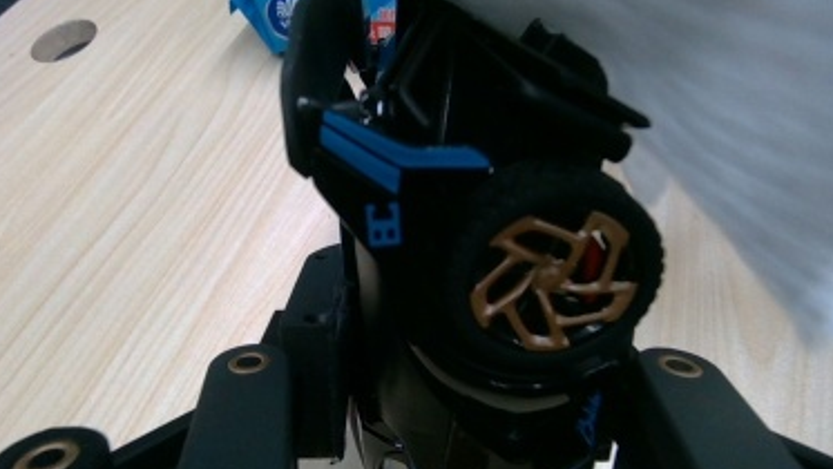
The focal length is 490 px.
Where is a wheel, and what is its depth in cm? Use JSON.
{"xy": [552, 264], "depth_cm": 6.3}
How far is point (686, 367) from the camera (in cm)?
7.0
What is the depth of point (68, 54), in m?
0.343
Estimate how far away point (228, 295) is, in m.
0.220
